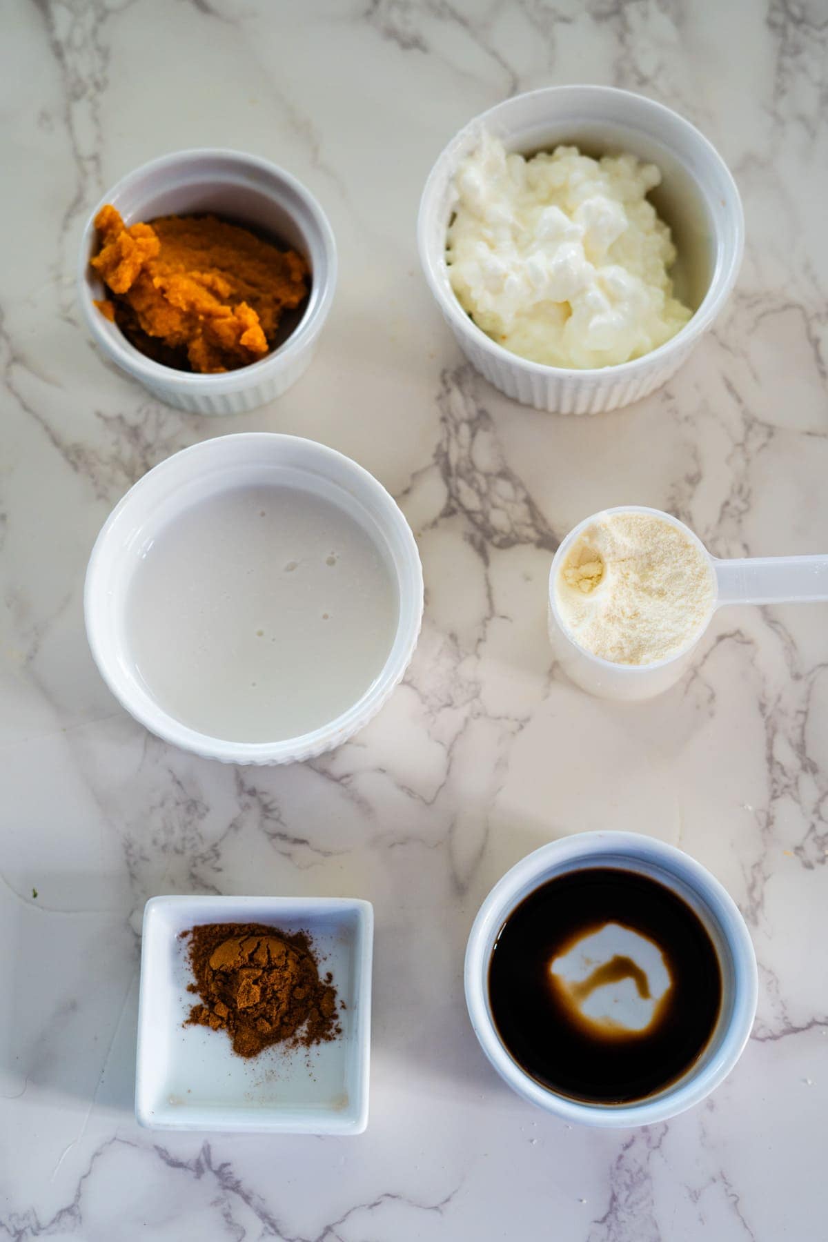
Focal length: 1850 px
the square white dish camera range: 0.538 m.
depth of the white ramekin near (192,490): 0.561 m.
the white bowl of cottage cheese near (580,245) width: 0.097 m.
